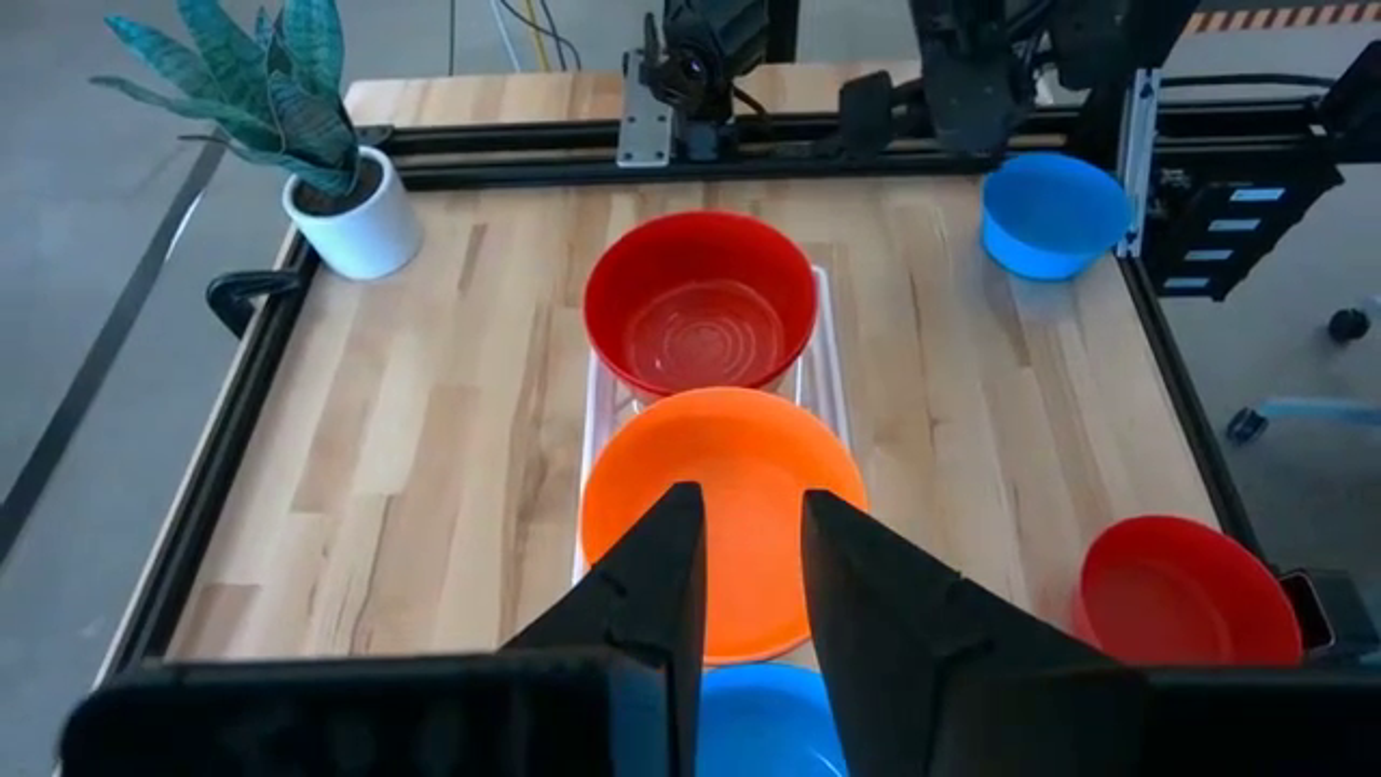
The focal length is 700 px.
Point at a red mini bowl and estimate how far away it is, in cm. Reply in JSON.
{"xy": [702, 281], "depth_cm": 40.9}
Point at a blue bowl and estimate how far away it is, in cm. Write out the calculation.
Pixel: (1058, 208)
Endpoints: (982, 216), (1129, 216)
Size in pixels = 1129 − 982 = 147 px
Actual size ≈ 12.0 cm
Distance = focal length × actual size / size in pixels = 700 × 12.0 / 147 = 57.1 cm
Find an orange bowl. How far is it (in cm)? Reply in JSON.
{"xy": [726, 439], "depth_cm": 33.0}
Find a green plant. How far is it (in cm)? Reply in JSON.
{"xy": [255, 83], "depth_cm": 50.8}
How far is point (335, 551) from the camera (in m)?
0.502
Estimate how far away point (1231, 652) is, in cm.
43.1
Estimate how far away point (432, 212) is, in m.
0.674
